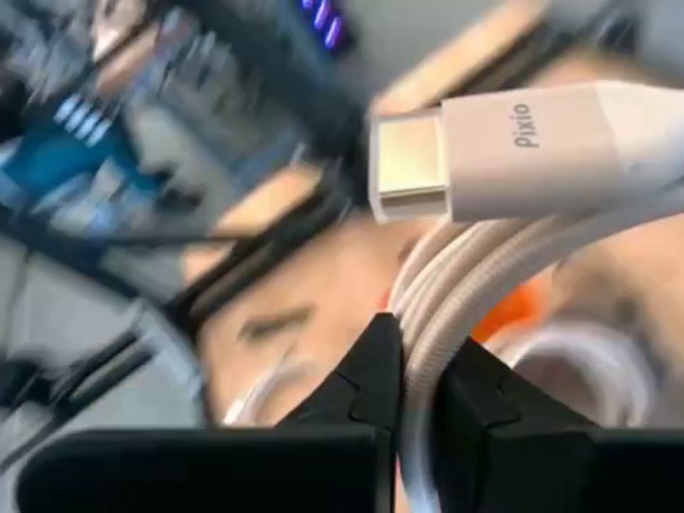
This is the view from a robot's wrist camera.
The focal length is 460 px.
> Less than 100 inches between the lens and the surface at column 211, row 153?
yes
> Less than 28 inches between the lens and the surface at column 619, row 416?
yes
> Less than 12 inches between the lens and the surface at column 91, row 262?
no
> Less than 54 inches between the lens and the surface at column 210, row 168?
no
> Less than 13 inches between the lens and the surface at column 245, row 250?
no
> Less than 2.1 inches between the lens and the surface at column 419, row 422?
no
